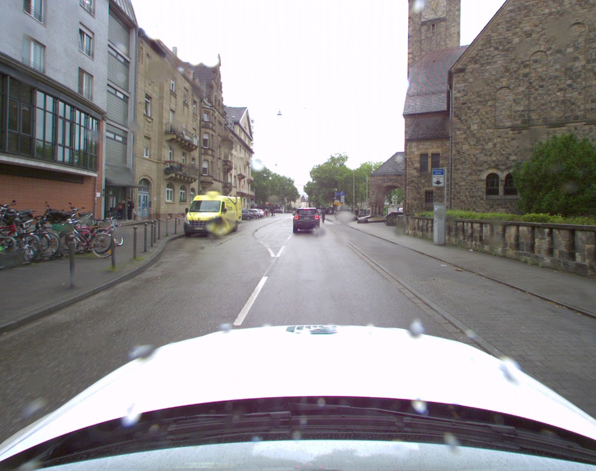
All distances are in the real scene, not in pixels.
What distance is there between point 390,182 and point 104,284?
44118mm

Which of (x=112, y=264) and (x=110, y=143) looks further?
(x=110, y=143)

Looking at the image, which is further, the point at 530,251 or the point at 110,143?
the point at 110,143

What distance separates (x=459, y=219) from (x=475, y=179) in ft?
30.9

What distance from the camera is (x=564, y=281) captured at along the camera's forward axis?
241 inches

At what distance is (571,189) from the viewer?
15.5m

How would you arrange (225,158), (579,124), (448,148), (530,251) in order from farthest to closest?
(225,158)
(448,148)
(579,124)
(530,251)

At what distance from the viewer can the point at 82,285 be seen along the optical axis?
6020mm

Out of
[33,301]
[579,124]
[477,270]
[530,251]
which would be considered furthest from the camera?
[579,124]

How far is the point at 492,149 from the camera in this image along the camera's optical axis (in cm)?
1874

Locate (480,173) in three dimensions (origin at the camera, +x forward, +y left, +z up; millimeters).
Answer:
(19139, -11647, 3951)

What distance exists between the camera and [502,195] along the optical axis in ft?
61.7

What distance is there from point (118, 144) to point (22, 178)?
9.15 meters

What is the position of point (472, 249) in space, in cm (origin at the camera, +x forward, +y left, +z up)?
(1088, -617, -47)

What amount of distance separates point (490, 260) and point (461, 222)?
3.56 metres

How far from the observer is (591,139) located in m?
16.5

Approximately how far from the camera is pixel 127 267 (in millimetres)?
7841

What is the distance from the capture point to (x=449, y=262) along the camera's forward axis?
8626 mm

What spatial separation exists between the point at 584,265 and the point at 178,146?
1310 inches

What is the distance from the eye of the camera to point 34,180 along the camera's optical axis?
16134 mm

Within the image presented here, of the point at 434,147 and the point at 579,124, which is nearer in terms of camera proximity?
the point at 579,124

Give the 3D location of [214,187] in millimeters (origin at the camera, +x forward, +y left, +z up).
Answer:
(47009, 12614, 7413)

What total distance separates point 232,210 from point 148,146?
12.6 metres
